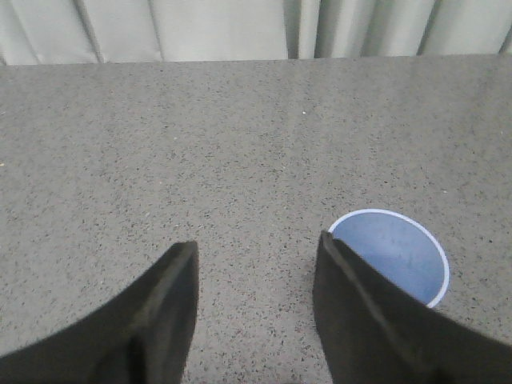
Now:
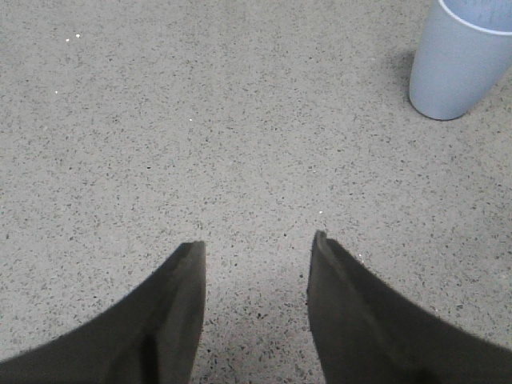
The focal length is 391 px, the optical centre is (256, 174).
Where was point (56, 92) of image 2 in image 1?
[160, 182]
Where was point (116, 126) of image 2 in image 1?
[207, 220]
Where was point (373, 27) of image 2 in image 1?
[446, 161]
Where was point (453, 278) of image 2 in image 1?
out of view
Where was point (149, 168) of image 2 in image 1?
[232, 265]
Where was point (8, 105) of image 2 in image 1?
[119, 188]
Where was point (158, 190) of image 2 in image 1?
[239, 289]
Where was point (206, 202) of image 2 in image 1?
[281, 308]
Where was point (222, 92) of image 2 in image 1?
[302, 203]
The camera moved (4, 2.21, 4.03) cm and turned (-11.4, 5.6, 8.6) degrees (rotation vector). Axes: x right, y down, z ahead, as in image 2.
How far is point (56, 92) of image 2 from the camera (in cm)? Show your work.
In image 1: (160, 182)
Lens distortion: small
With the camera's turn undone = (160, 182) rotated by (11.4, -5.6, -8.6) degrees = (113, 121)
Shift in x = 113 − 56 = 57 px
Pixels from centre = 113 − 256 = -143 px
Depth = (focal length × move right − pixels from centre × move ahead) / shift = (391 × 4 − (-143) × 4.03) / 57 = (1564 − (-576.29)) / 57 = 2140.29 / 57 = 37.5 cm
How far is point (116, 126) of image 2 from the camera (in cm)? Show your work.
In image 1: (207, 220)
Lens distortion: small
With the camera's turn undone = (207, 220) rotated by (11.4, -5.6, -8.6) degrees = (170, 152)
Shift in x = 170 − 116 = 54 px
Pixels from centre = 170 − 256 = -86 px
Depth = (focal length × move right − pixels from centre × move ahead) / shift = (391 × 4 − (-86) × 4.03) / 54 = (1564 − (-346.58)) / 54 = 1910.58 / 54 = 35.4 cm
